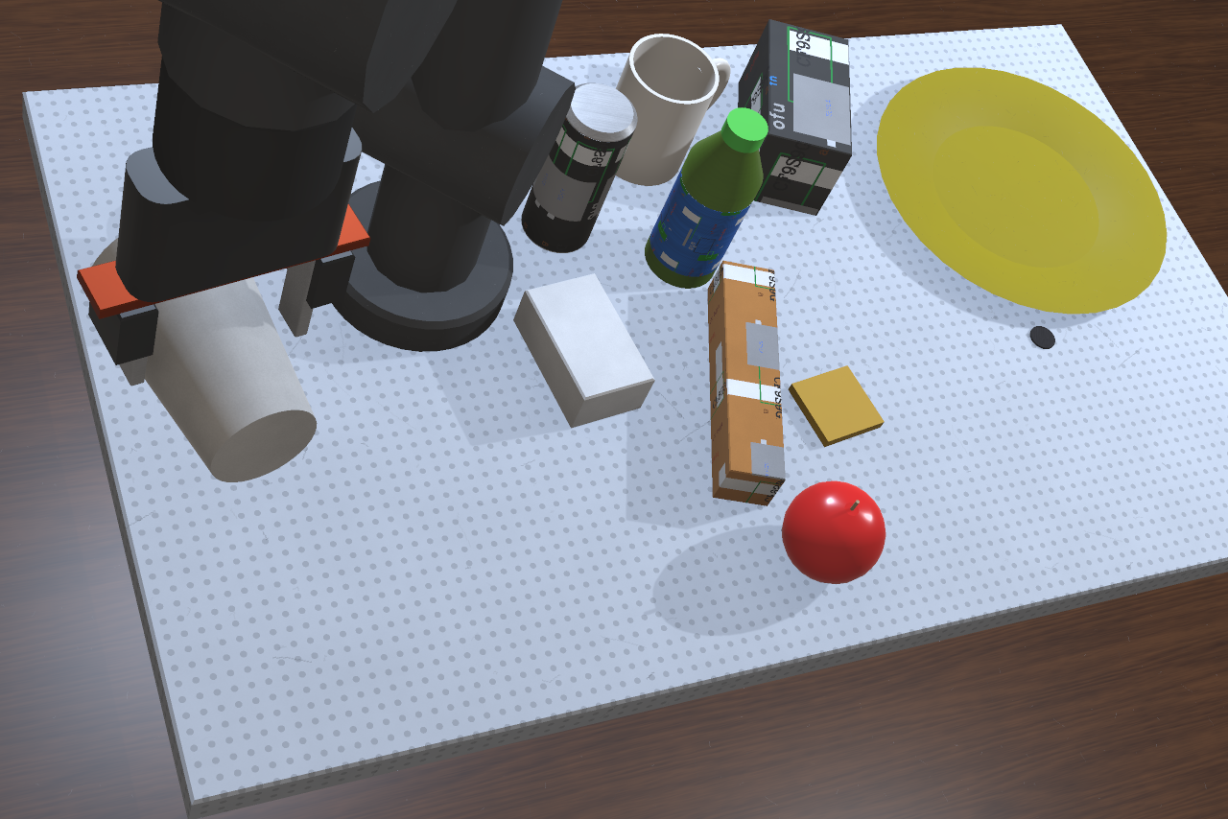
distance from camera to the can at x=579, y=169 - 1.19 m
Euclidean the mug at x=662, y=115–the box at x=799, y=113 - 0.12 m
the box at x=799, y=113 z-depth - 1.32 m
